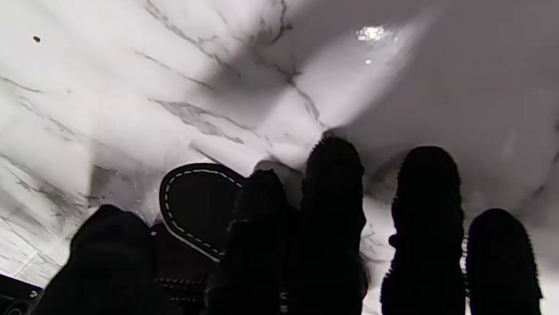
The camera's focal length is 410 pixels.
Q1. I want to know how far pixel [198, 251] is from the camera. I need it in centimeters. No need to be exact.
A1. 18

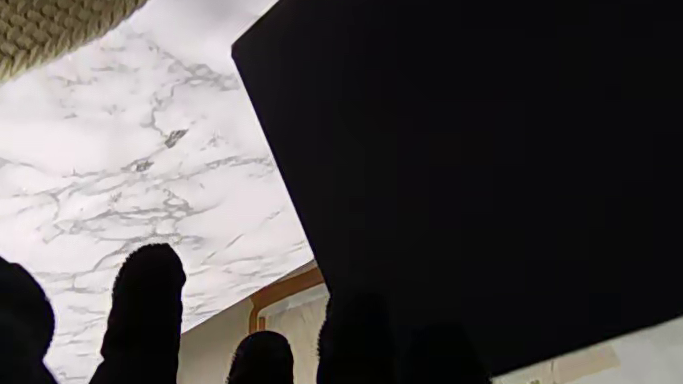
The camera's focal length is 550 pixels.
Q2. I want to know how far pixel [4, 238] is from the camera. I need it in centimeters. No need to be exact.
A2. 26

